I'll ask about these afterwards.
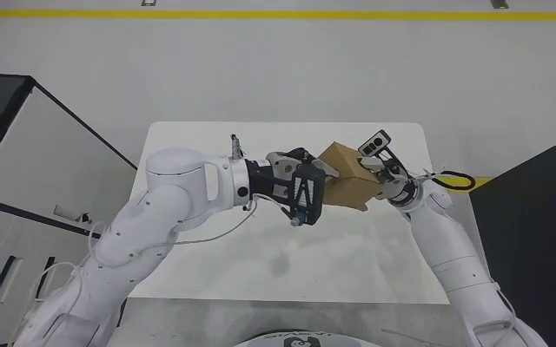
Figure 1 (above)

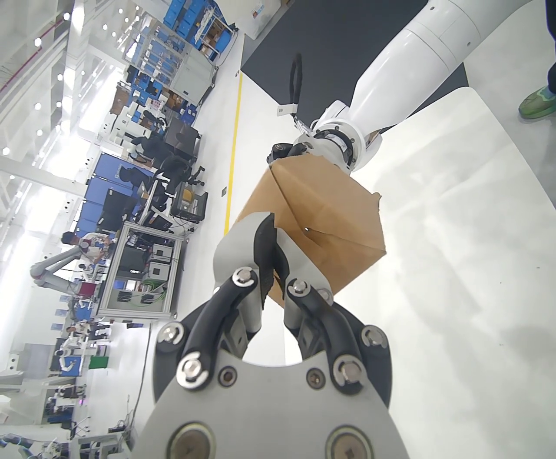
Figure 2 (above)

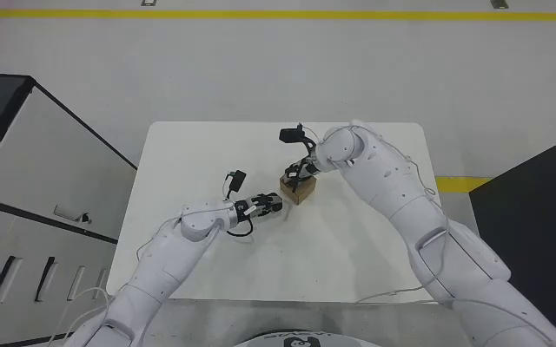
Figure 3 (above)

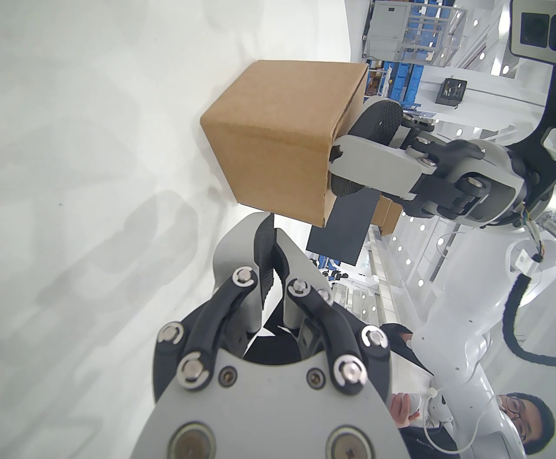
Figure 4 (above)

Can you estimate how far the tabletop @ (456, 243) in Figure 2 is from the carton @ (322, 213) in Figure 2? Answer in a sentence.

It comes to 0.370 m.

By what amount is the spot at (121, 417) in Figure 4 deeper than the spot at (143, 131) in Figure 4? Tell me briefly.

0.028 m farther.

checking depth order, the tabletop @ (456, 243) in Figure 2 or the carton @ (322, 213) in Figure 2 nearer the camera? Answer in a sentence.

The carton sits closer.

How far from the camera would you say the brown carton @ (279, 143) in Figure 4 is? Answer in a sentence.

It's roughly 0.110 m from the lens.

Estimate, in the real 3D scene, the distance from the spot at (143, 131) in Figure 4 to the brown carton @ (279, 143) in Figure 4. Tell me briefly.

Around 0.066 m, point to point.

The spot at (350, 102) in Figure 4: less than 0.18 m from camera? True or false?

True.

